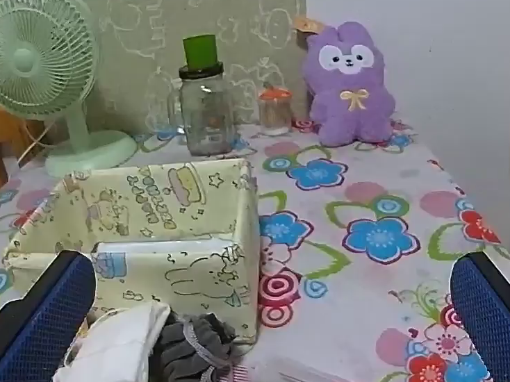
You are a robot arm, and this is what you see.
The purple plush bunny — how wide is it in reality?
1) 120 mm
2) 181 mm
1
distance from camera to the green desk fan?
1) 362 mm
2) 529 mm
3) 773 mm
2
depth from camera for the white cloth located at <108, 376>
1) 217 mm
2) 119 mm
1
What's the depth to the purple plush bunny?
1) 669 mm
2) 1275 mm
3) 351 mm
4) 2430 mm
1
